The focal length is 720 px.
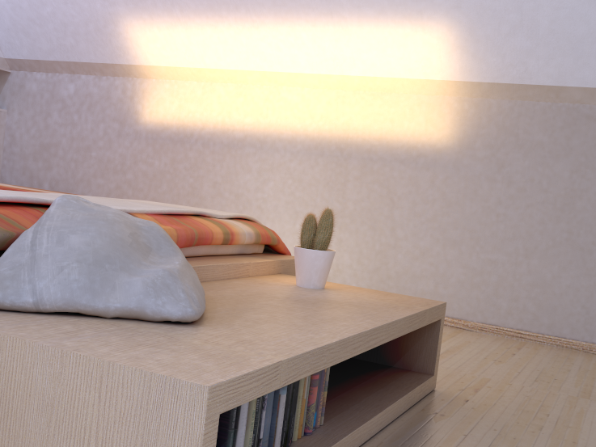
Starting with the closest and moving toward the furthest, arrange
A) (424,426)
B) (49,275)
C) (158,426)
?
1. (158,426)
2. (49,275)
3. (424,426)

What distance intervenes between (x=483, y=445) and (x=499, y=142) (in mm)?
2175

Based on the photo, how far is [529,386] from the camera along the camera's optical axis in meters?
2.65

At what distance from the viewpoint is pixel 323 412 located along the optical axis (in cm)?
175

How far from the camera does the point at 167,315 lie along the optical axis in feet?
4.98

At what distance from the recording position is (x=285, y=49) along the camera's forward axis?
4108mm

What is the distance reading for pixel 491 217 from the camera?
375 cm

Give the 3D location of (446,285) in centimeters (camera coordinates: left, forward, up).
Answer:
(-81, 385, -34)

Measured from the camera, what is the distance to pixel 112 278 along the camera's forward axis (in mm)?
1552

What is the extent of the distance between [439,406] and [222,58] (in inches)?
109

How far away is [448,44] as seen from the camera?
3652 mm

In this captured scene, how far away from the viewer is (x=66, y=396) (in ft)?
4.00

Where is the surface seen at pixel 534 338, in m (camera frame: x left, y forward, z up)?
(-1.22, 3.63, -0.59)

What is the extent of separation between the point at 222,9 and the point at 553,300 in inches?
94.9

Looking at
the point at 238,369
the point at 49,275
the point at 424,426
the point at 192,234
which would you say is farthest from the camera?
the point at 192,234

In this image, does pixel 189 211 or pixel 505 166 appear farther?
pixel 505 166

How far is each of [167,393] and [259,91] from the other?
341cm

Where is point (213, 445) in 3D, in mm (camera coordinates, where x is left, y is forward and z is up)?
(132, 1136, -351)

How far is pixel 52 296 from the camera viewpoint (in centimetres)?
148

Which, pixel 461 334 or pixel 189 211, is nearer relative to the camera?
pixel 189 211

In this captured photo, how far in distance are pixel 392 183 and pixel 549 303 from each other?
1060mm

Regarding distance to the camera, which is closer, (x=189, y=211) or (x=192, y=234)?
(x=192, y=234)

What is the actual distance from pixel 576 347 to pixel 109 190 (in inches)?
121
